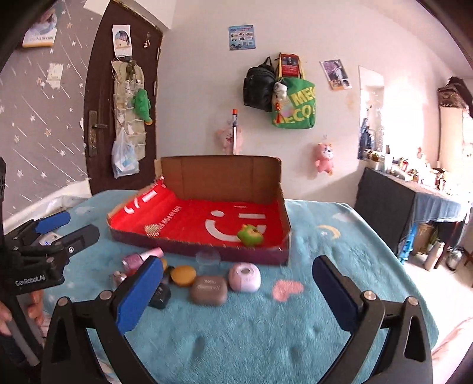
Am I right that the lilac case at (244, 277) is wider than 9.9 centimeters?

no

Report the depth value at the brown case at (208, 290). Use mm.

216 millimeters

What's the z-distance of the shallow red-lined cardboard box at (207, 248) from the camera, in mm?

275 millimeters

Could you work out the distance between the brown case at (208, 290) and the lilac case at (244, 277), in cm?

5.2 centimeters

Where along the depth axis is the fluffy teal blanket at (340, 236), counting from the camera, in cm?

35.8 centimeters

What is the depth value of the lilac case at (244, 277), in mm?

233 millimeters

